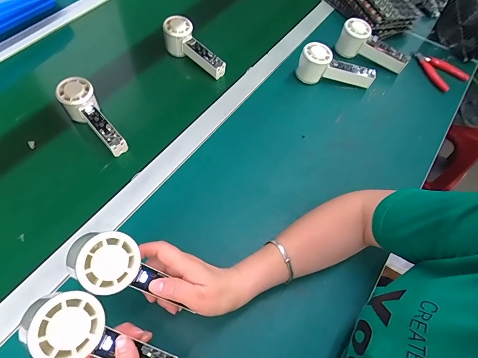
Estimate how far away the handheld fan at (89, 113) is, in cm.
51.9
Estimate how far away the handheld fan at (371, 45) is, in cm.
65.1
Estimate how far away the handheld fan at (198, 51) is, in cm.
62.4
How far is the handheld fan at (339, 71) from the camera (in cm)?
61.1
